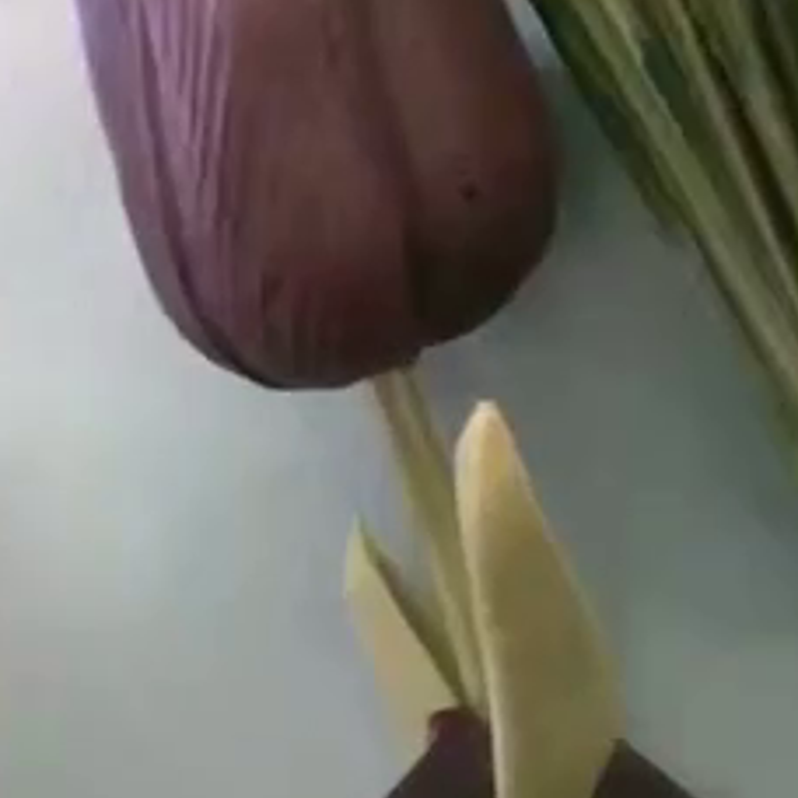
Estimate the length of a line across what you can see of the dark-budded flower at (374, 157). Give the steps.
Physical span ≈ 3.3 cm
Opposite edges: (113, 157), (558, 157)
Span in the image = 558 − 113 = 445 px
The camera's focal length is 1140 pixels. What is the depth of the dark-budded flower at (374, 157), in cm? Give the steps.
Depth = focal length × physical span / span in the image = 1140 × 3.3 / 445 = 8.5 cm
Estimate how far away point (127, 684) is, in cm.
12.7
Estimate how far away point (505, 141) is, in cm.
8.2
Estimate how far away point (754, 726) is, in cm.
10.9
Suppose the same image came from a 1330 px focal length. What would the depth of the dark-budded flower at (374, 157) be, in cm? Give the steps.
Depth = focal length × physical span / span in the image = 1330 × 3.3 / 445 = 9.9 cm
